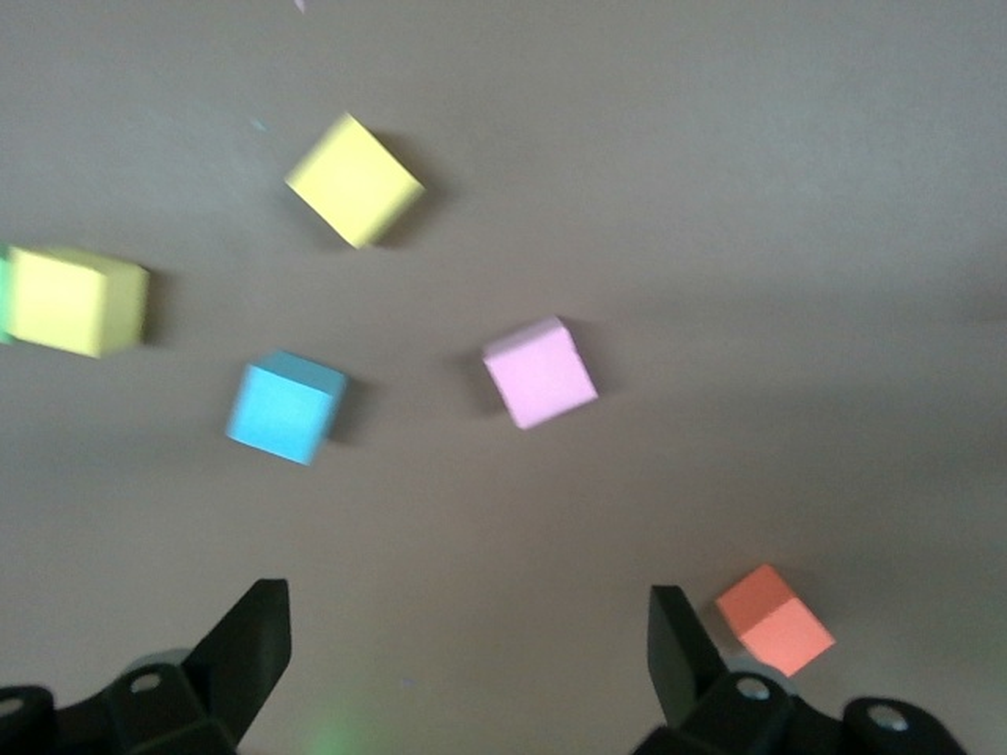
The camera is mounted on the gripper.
Q1. Someone named the side of the yellow cube at (351,181) that the orange block at (774,625) is on and got it right. Which side did they name, left or right?
A1. right

Q2. If you slide a card upward over the picture from the bottom, which of the light blue block at (288,394) or the orange block at (774,625) disappears later?
A2. the light blue block

Q3. Would taping a card over the right half of the image leave the orange block at (774,625) mostly uncovered?
A3. no

Q4. A person stands opposite the camera, facing it. Is 'reach right from the light blue block at (288,394)' the right advice for getting the pink block at (537,368)?
A4. no

